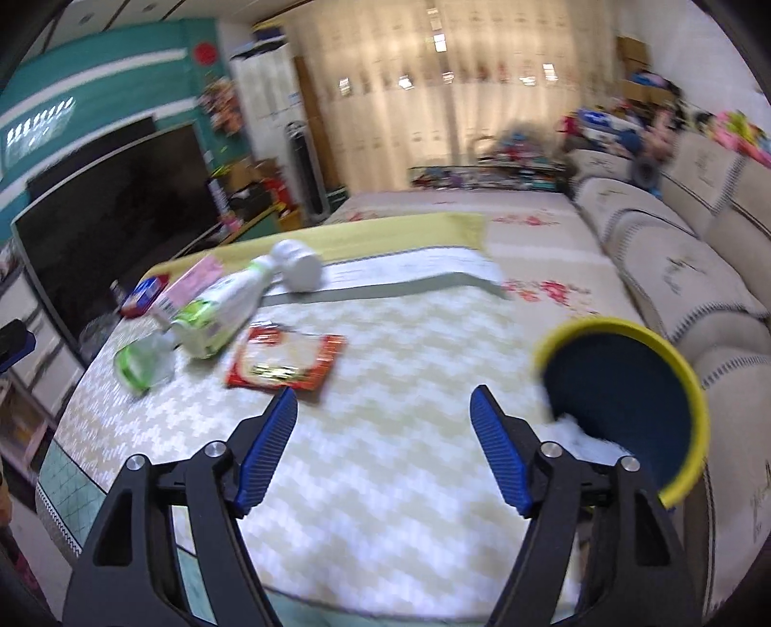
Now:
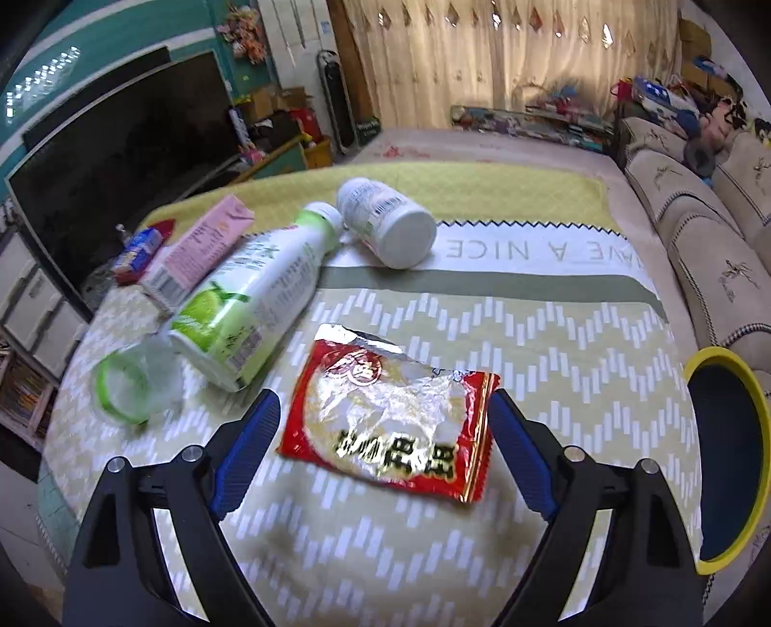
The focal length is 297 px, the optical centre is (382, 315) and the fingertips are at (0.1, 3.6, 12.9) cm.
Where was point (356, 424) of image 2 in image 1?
[264, 363]
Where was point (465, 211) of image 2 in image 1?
[350, 252]
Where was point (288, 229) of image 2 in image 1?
[242, 271]
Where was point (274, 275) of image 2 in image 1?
[230, 293]
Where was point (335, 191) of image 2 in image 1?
[271, 248]
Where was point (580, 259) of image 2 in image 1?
[422, 268]
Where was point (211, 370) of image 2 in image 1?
[194, 340]
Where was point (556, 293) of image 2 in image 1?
[400, 292]
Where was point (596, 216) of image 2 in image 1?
[445, 239]
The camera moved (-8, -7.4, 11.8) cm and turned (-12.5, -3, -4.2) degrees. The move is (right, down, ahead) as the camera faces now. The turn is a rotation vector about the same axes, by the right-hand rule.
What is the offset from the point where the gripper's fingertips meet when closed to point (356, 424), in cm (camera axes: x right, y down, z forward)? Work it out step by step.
Match in image 1: (264, 363)
Lens distortion: small
Corrected for the turn = (264, 363) rotated by (12.5, 3, 4.2) degrees = (282, 290)
Parallax in y = 290 − 424 = -134 px
Pixels from centre = 290 − 315 = -25 px
Depth = (focal length × move down − pixels from centre × move ahead) ÷ parallax = (297 × (-7.4) − (-25) × 11.8) ÷ (-134) = (-2197.8 − (-295)) ÷ (-134) = -1902.8 ÷ (-134) = 14.2 cm
Right of the camera ≈ -1.3 cm
Down from the camera ≈ 5.4 cm
Offset = (right, down, depth) − fingertips = (-1.3, 5.4, 14.2) − (0.1, 3.6, 12.9) = (-1.4, 1.8, 1.3) cm
Between the fingers? no
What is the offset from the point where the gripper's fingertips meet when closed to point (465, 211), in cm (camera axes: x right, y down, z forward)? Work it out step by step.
Match in image 1: (350, 252)
Lens distortion: small
Corrected for the turn = (350, 252) rotated by (12.5, 3, 4.2) degrees = (371, 178)
Parallax in x = 371 − 465 = -94 px
Pixels from centre = 371 − 382 = -11 px
Depth = (focal length × move right − pixels from centre × move ahead) ÷ parallax = (297 × (-8) − (-11) × 11.8) ÷ (-94) = (-2376 − (-129.8)) ÷ (-94) = -2246.2 ÷ (-94) = 23.9 cm
Right of the camera ≈ 7.2 cm
Down from the camera ≈ -9.1 cm
Offset = (right, down, depth) − fingertips = (7.2, -9.1, 23.9) − (0.1, 3.6, 12.9) = (7.1, -12.7, 11.0) cm
Between the fingers? no
